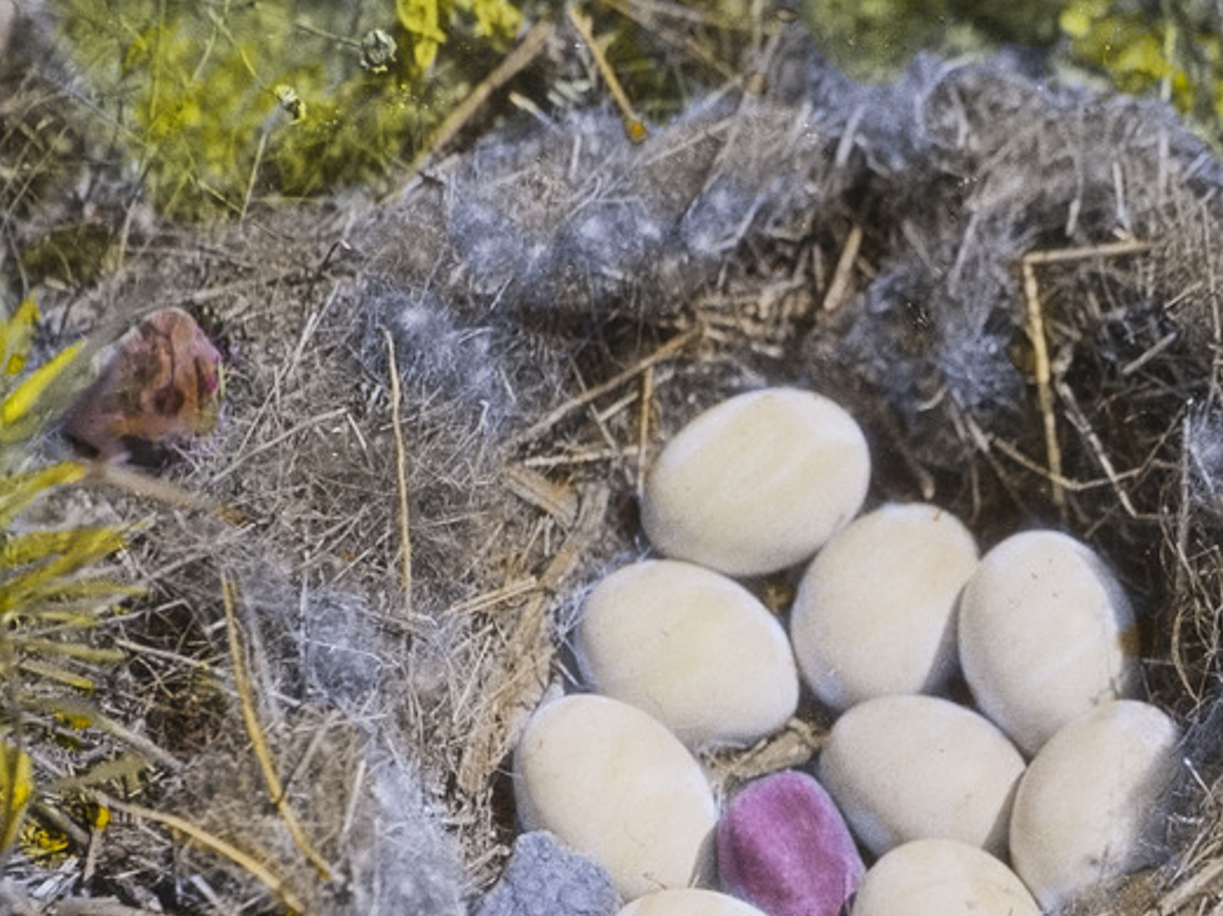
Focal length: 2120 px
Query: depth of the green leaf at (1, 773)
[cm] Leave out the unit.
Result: 44.6
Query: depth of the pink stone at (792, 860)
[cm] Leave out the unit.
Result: 50.5
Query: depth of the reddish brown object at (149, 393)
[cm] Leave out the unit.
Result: 51.6
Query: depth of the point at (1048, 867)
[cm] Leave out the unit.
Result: 50.4
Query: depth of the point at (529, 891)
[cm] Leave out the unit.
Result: 48.8
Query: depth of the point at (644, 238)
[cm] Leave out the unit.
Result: 55.8
